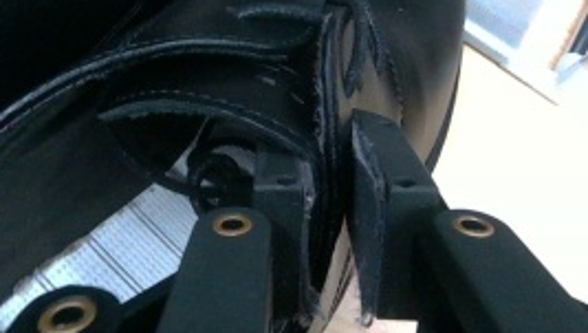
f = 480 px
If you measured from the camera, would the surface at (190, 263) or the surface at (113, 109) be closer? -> The surface at (190, 263).
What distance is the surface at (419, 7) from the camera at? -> 17.6 cm.
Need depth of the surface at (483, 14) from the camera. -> 24.3 cm.
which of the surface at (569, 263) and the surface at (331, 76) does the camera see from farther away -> The surface at (569, 263).
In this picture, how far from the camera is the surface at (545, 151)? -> 22.5 cm.
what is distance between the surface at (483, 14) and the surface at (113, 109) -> 21.1 cm.
